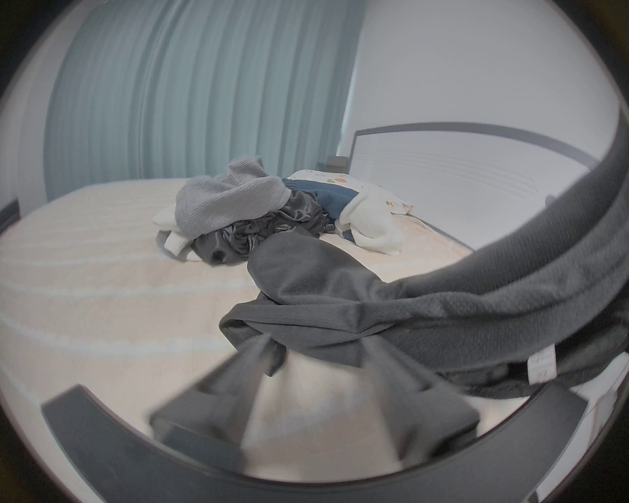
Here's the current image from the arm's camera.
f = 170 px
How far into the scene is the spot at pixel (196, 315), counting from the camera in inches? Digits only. 5.5
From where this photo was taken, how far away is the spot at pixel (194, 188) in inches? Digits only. 7.4
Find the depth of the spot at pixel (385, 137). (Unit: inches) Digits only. 31.4
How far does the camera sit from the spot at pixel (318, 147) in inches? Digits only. 54.6
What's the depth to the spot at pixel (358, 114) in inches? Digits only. 41.8
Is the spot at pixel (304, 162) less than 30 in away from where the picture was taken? No
